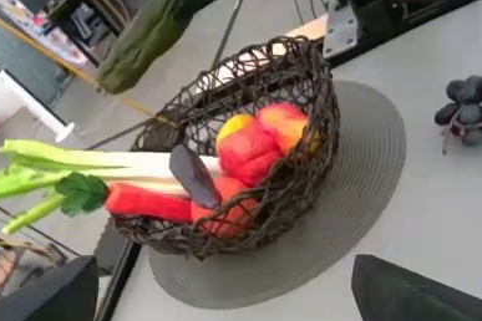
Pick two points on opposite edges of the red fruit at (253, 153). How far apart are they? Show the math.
Actual size ≈ 6.9 cm
Opposite edges: (222, 169), (276, 143)
Size in the image = √((276 - 222)² + (169 - 143)²) = 60 px
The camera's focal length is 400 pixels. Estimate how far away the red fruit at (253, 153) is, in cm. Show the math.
Distance from the camera = focal length × actual size / size in the image = 400 × 6.9 / 60 = 46.0 cm
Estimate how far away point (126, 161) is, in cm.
52.7
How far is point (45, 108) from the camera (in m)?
4.722
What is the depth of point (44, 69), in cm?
586.1
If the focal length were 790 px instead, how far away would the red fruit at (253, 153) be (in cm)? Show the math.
Distance from the camera = focal length × actual size / size in the image = 790 × 6.9 / 60 = 90.8 cm
